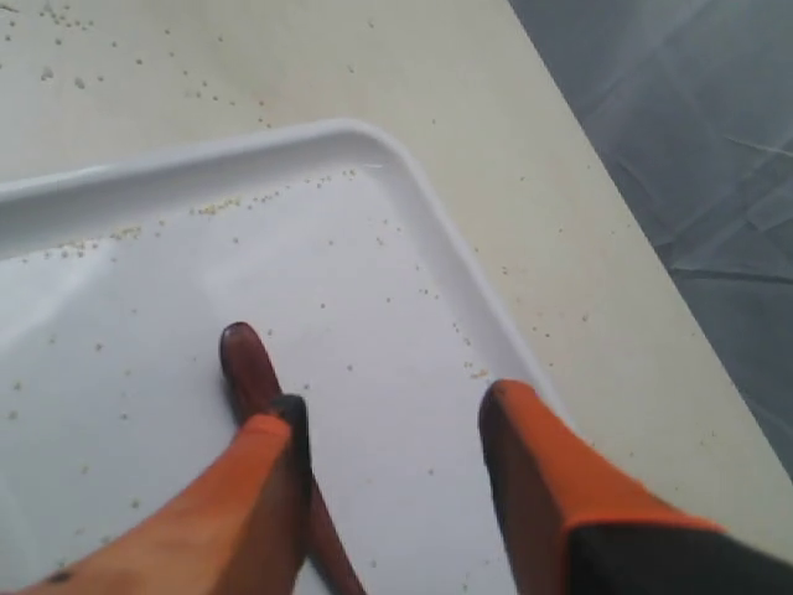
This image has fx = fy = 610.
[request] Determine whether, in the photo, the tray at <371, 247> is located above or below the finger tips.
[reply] above
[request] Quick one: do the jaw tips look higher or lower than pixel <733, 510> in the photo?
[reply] higher
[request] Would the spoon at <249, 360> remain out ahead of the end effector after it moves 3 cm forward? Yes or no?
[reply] yes
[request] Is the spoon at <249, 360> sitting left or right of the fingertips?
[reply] left
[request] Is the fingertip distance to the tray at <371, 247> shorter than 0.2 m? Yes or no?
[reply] yes
